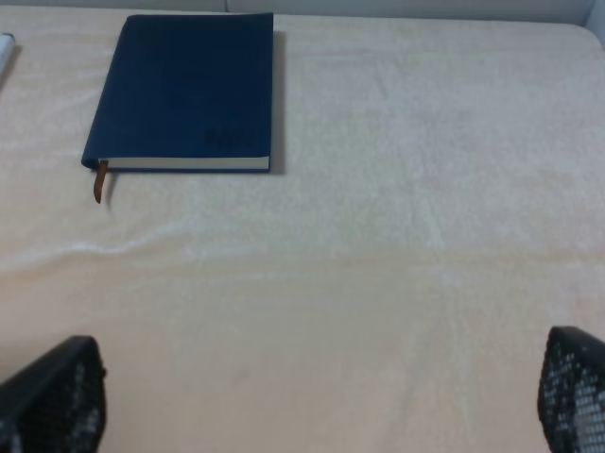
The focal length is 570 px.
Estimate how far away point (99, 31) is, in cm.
61.2
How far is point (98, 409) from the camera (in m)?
0.116
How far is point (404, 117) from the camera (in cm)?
54.3
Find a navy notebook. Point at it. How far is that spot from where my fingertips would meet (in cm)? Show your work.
Where the fingertips would meet: at (322, 375), depth: about 12.0 cm
Navy notebook: at (185, 101), depth: about 52.0 cm
Ahead = object depth - fingertip depth = 52.0 - 12.0 = 40.0 cm
Right of the fingertips: about -10.9 cm
Down from the fingertips: about -14.8 cm
Total distance = sqrt(ahead^2 + right^2 + down^2) = sqrt(40.0^2 + (-10.9)^2 + (-14.8)^2) = 44.0 cm
